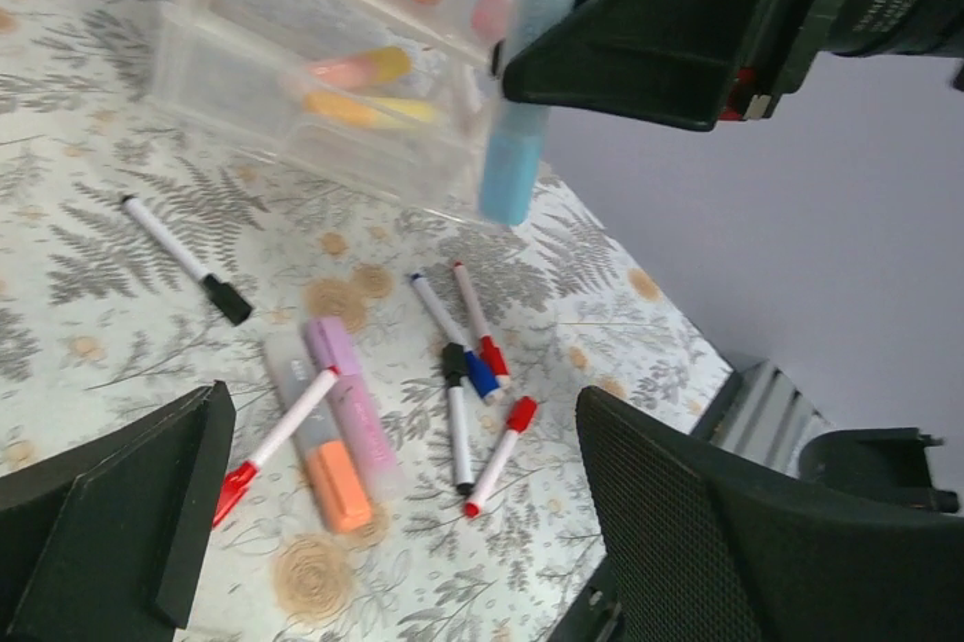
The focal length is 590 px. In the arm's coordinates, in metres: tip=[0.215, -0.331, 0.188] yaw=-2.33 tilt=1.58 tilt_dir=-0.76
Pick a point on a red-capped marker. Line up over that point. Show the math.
Red-capped marker: at (521, 414)
Where the gripper would land: (218, 580)
Error right in the picture ~ 0.177 m
Error up in the picture ~ 0.131 m
Picture right, in the arm's axes = (cos(yaw), sin(yaw)) = (cos(-2.33), sin(-2.33)) = (-0.688, -0.725)
Picture up, in the arm's axes = (-sin(yaw), cos(yaw)) = (0.725, -0.688)
Move = error right * picture right + error up * picture up = 0.177 * (-0.688, -0.725) + 0.131 * (0.725, -0.688) = (-0.027, -0.218) m
Target = tip + move = (0.215, -0.331) + (-0.027, -0.218) = (0.188, -0.549) m
Distance to move = sqrt((-0.027)**2 + (-0.218)**2) = 0.220 m
Lined up to begin with (within 0.02 m)? 0.220 >= 0.02, so no
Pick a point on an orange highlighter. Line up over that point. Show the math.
Orange highlighter: at (332, 473)
Where the gripper would land: (218, 580)
Error right in the picture ~ 0.042 m
Error up in the picture ~ 0.055 m
Picture right, in the arm's axes = (cos(yaw), sin(yaw)) = (cos(-2.33), sin(-2.33)) = (-0.688, -0.725)
Picture up, in the arm's axes = (-sin(yaw), cos(yaw)) = (0.725, -0.688)
Move = error right * picture right + error up * picture up = 0.042 * (-0.688, -0.725) + 0.055 * (0.725, -0.688) = (0.011, -0.068) m
Target = tip + move = (0.215, -0.331) + (0.011, -0.068) = (0.226, -0.399) m
Distance to move = sqrt(0.011**2 + (-0.068)**2) = 0.069 m
Lined up to begin with (within 0.02 m)? 0.069 >= 0.02, so no
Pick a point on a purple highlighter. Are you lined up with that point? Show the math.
Purple highlighter: at (332, 349)
Where the gripper would land: (218, 580)
Error right in the picture ~ 0.035 m
Error up in the picture ~ 0.131 m
Picture right, in the arm's axes = (cos(yaw), sin(yaw)) = (cos(-2.33), sin(-2.33)) = (-0.688, -0.725)
Picture up, in the arm's axes = (-sin(yaw), cos(yaw)) = (0.725, -0.688)
Move = error right * picture right + error up * picture up = 0.035 * (-0.688, -0.725) + 0.131 * (0.725, -0.688) = (0.071, -0.116) m
Target = tip + move = (0.215, -0.331) + (0.071, -0.116) = (0.286, -0.447) m
Distance to move = sqrt(0.071**2 + (-0.116)**2) = 0.136 m
Lined up (within 0.02 m)? 0.136 >= 0.02, so no
